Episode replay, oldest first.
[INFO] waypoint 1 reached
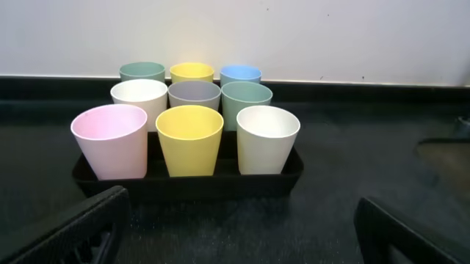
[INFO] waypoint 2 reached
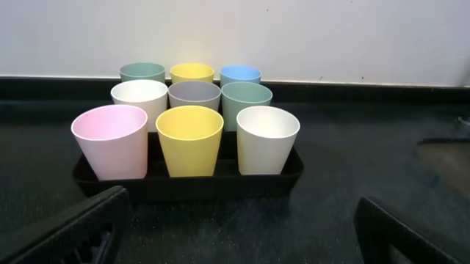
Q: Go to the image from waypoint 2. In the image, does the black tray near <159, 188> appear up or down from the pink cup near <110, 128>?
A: Down.
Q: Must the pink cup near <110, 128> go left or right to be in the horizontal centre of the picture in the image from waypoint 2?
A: Right.
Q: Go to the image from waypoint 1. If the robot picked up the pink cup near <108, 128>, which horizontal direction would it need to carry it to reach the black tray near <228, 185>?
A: Right.
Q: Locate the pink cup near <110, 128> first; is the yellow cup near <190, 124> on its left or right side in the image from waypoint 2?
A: Right.
